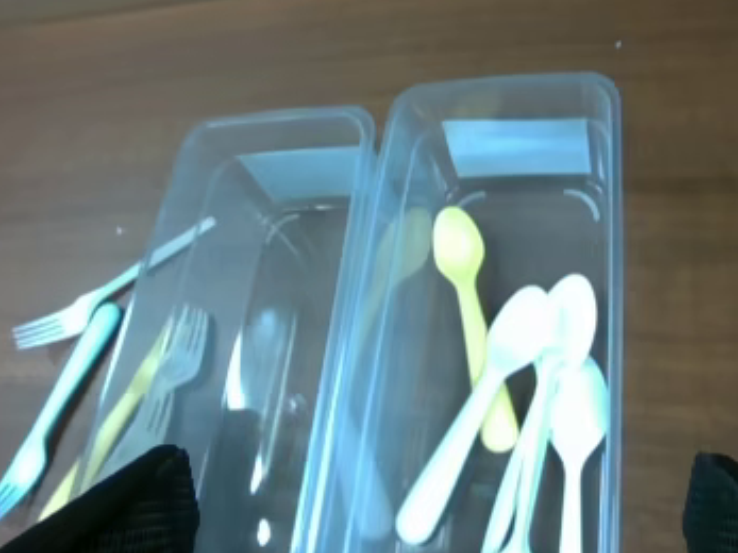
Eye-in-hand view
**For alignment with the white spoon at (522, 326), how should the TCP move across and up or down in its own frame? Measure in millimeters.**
47 millimeters to the right and 147 millimeters down

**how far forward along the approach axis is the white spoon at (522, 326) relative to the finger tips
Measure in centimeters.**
27.1 centimeters

